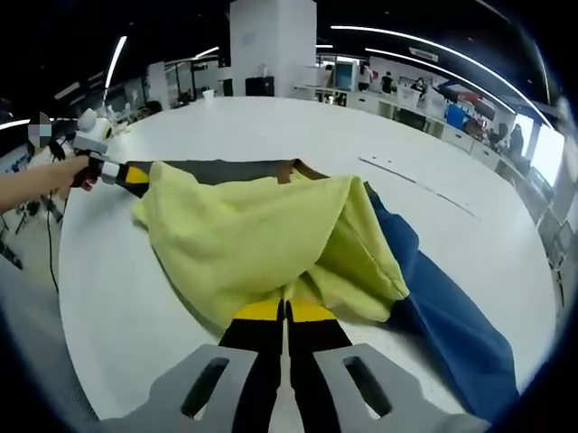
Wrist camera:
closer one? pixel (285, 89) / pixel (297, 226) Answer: pixel (297, 226)
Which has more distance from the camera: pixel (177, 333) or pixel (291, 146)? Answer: pixel (291, 146)
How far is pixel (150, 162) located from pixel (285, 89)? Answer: 265.5 centimeters
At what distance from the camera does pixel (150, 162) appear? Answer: 36.7 centimeters
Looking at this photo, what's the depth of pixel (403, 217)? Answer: 22.8 centimeters
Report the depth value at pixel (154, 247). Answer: 17.6 centimeters
